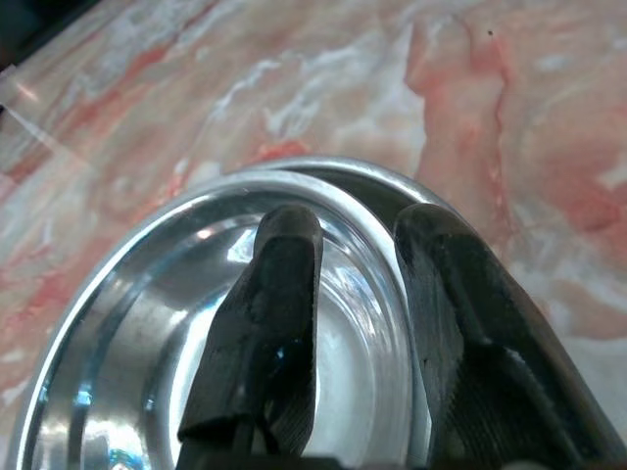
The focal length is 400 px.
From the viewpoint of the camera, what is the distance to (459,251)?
0.236 feet

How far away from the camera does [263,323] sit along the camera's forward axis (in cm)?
6.0

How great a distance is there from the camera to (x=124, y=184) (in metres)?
0.309

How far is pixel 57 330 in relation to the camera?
160mm

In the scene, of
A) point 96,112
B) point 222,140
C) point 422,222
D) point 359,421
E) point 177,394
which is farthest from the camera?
point 96,112

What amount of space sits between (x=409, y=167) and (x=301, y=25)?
0.193 meters

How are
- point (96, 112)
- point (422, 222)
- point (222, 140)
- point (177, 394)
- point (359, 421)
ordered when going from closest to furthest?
point (422, 222) < point (359, 421) < point (177, 394) < point (222, 140) < point (96, 112)

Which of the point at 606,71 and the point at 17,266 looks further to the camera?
the point at 17,266

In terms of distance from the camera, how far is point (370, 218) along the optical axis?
12.2 centimetres

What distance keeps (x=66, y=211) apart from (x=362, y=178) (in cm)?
28.5

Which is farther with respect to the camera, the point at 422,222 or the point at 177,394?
the point at 177,394

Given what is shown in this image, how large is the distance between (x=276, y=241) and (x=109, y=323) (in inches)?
4.99

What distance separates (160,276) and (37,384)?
60 mm

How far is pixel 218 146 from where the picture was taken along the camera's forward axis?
27.6cm

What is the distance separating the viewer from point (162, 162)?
300mm

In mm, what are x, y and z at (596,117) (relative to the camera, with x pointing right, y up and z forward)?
(123, 49, 164)

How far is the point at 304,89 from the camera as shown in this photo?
265 millimetres

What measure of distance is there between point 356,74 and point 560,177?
0.141 m

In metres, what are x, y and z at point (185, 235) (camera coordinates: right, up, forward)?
(-0.055, -0.002, 0.175)

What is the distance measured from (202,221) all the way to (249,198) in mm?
27

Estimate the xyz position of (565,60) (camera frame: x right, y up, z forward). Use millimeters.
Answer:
(125, 84, 187)

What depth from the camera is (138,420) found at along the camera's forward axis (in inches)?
6.32

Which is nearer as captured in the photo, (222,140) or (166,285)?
(166,285)
